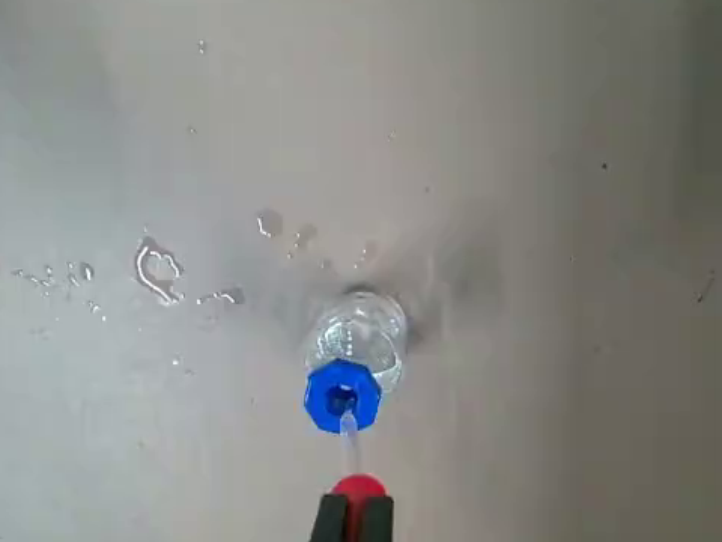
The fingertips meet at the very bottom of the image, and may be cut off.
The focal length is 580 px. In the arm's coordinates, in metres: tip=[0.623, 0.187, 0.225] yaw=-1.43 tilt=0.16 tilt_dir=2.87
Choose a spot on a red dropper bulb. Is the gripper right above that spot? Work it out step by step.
Red dropper bulb: pixel (354, 487)
Where the gripper would land: (395, 343)
Gap right in the image ~ -0.002 m
Gap up in the image ~ 0.008 m (measured parallel to the ground, though from here the point appears below the landing spot)
Image right, in the arm's axes = (cos(yaw), sin(yaw)) = (cos(-1.43), sin(-1.43)) = (0.140, -0.990)
Image up, in the arm's axes = (-sin(yaw), cos(yaw)) = (0.990, 0.140)
Move = gap right * image right + gap up * image up = -0.002 * (0.140, -0.990) + 0.008 * (0.990, 0.140) = (0.008, 0.003) m
Target = tip + move = (0.623, 0.187) + (0.008, 0.003) = (0.631, 0.190) m
Length of the move = sqrt(0.008**2 + 0.003**2) = 0.009 m
Lined up (within 0.02 m)? 0.009 < 0.02, so yes
